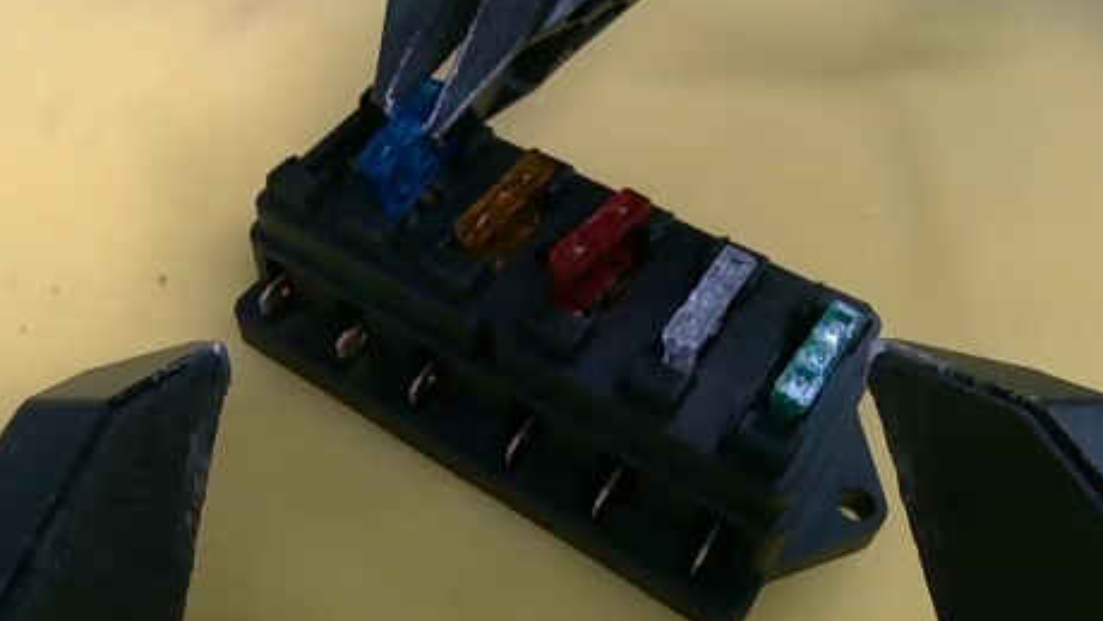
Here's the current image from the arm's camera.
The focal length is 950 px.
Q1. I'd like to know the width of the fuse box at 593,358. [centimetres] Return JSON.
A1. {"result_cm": 5.1}

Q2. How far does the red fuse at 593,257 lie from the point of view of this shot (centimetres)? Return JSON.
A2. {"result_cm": 13.4}

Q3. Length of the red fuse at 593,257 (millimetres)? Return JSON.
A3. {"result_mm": 20}

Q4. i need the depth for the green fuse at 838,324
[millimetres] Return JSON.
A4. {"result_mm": 124}

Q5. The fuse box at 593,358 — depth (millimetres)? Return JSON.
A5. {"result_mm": 131}

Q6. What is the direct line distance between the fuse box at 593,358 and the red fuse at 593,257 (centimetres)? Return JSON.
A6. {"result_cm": 1.4}

